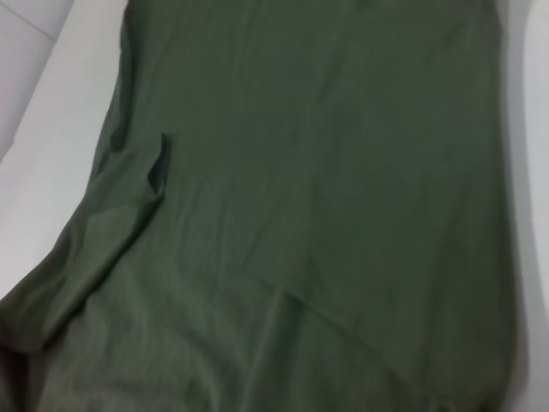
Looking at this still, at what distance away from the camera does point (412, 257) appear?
0.852ft

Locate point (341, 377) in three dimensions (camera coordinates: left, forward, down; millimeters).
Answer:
(-32, 264, 85)

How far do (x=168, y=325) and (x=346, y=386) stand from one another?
0.155m

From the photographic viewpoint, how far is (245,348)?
313mm

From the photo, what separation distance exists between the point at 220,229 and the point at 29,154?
20.41 inches

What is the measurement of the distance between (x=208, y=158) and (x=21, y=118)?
64.4cm

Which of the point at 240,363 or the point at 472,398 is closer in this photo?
the point at 472,398

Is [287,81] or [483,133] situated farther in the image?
[287,81]

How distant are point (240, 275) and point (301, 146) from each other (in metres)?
0.095

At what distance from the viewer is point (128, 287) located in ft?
1.376

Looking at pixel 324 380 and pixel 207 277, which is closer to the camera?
pixel 324 380

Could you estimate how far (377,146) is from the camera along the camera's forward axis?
0.299 m

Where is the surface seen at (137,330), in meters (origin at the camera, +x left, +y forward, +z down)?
(0.105, 0.388, 0.090)

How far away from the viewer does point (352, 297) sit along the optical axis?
0.901 feet

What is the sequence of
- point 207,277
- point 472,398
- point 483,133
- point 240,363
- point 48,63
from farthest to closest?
point 48,63
point 207,277
point 240,363
point 483,133
point 472,398

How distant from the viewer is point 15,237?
65.5 cm

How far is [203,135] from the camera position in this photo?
17.37 inches

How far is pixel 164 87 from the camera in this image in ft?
1.758

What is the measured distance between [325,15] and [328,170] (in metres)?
0.140

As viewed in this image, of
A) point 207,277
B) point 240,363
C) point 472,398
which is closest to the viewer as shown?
point 472,398

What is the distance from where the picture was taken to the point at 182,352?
0.347 m

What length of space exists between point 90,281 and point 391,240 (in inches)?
11.64

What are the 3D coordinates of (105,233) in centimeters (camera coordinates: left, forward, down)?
(15.6, 47.1, 2.2)
